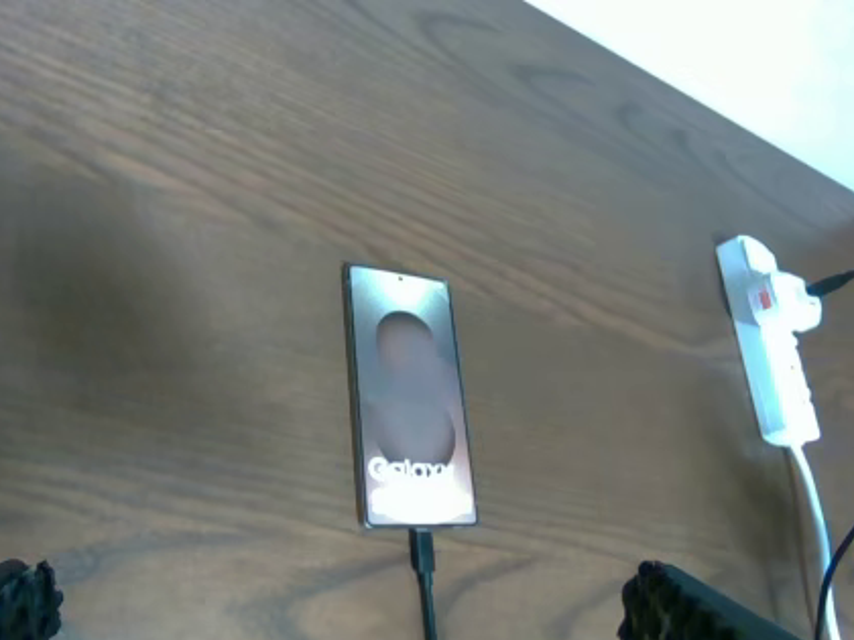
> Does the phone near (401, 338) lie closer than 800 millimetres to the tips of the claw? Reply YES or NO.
YES.
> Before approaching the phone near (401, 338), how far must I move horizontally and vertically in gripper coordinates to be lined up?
Right 38 millimetres, then down 92 millimetres.
